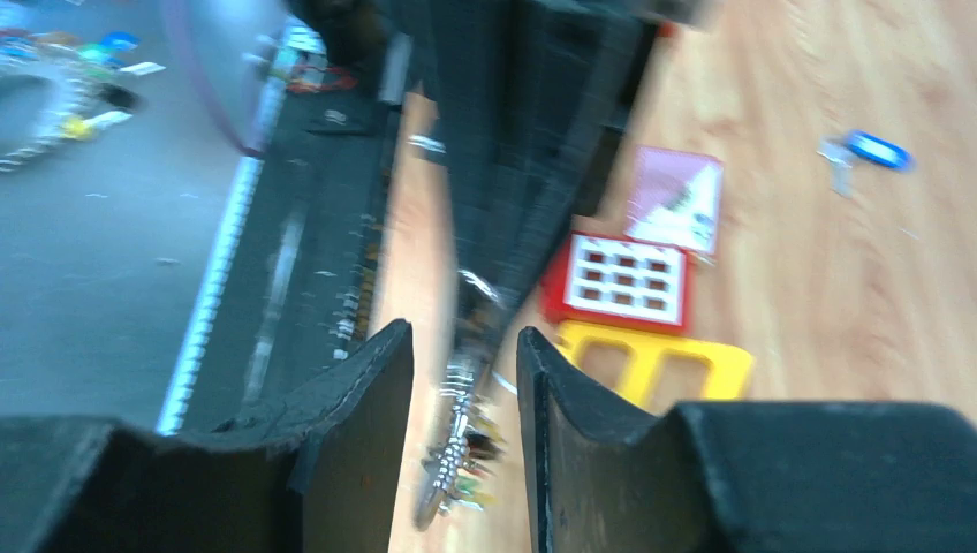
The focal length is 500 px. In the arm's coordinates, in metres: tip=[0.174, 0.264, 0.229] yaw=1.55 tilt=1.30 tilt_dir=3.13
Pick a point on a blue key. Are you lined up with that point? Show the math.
Blue key: pixel (877, 150)
Spot straight below the gripper: (464, 337)
Gap right in the image ≈ 0.316 m
Gap up in the image ≈ 0.211 m
Image right, in the arm's axes = (cos(yaw), sin(yaw)) = (cos(1.55), sin(1.55)) = (0.021, 1.000)
Image up, in the arm's axes = (-sin(yaw), cos(yaw)) = (-1.000, 0.021)
Move = gap right × image right + gap up × image up = 0.316 × (0.021, 1.000) + 0.211 × (-1.000, 0.021) = (-0.204, 0.320) m
Goal = tip + move = (0.174, 0.264) + (-0.204, 0.320) = (-0.030, 0.584) m
Length of the move = √((-0.204)² + 0.320²) = 0.379 m
Lined up (within 0.02 m)? 0.379 ≥ 0.02, so no
